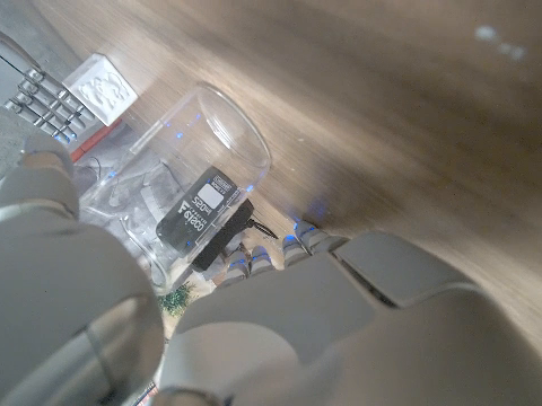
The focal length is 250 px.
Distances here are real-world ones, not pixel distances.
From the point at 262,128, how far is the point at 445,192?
8.4 cm

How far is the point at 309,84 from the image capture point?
86 millimetres

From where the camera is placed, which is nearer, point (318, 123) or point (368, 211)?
point (318, 123)

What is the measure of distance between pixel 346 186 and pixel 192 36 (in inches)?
3.73

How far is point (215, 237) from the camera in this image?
11.57 inches

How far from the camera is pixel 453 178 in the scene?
7.5cm

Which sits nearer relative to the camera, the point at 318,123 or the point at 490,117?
the point at 490,117

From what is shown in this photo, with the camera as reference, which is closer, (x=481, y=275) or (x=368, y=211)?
(x=481, y=275)

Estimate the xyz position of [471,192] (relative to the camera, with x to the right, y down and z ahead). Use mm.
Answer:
(55, -3, 74)

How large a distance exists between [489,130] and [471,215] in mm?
31

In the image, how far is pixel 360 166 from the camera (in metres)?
0.10

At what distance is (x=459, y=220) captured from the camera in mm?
85

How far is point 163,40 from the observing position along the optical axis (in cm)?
13.9

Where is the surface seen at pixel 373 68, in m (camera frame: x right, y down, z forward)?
(0.025, -0.031, 0.066)

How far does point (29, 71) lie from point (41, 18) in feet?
0.38

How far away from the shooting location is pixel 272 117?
0.391ft

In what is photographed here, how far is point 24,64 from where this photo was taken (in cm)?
36.3
